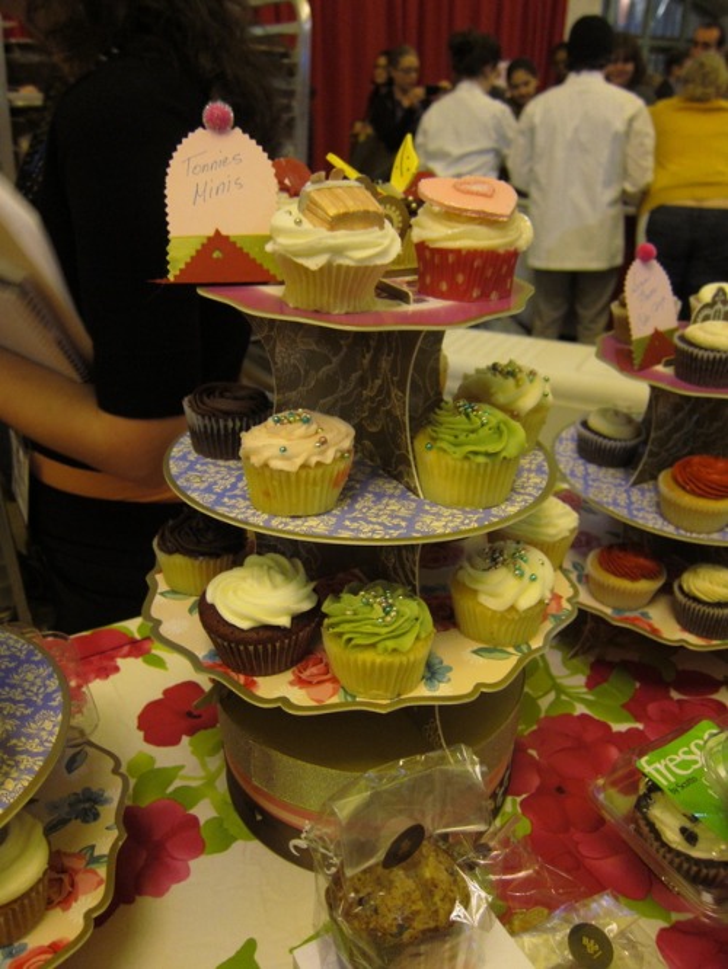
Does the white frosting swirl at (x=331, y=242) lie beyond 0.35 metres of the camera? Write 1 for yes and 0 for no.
1
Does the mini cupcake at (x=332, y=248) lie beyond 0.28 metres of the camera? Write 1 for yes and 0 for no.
1
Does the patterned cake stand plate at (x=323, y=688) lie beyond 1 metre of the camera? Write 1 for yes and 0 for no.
0
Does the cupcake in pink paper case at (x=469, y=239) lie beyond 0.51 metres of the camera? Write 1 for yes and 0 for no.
1
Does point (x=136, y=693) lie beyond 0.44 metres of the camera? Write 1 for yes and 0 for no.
1
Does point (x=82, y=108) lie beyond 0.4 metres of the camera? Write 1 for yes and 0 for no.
1
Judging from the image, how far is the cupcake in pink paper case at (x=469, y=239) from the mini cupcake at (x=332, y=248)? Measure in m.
Approx. 0.092 metres.
